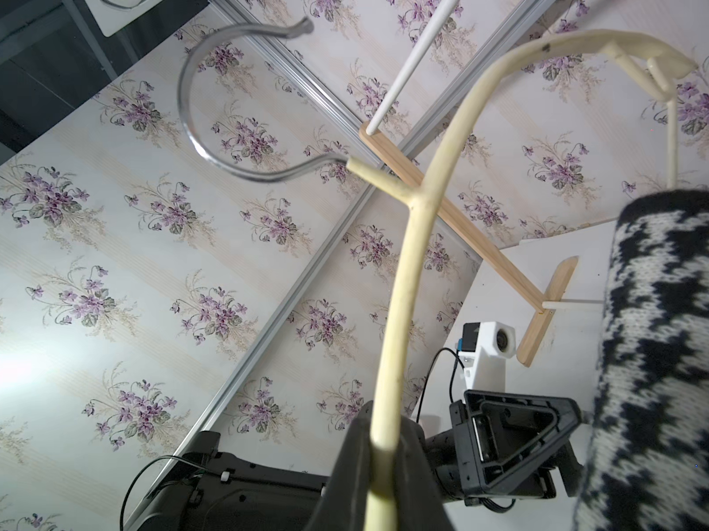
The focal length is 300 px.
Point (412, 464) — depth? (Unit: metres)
In this image, the depth of point (412, 464) is roughly 0.072 metres.
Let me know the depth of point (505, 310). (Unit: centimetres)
In camera coordinates, point (505, 310) has a depth of 64.9 centimetres.
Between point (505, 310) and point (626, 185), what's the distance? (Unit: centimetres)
A straight line from point (505, 310) to point (626, 185) would be 31.4 centimetres long.
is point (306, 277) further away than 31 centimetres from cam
Yep
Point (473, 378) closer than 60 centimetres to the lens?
Yep
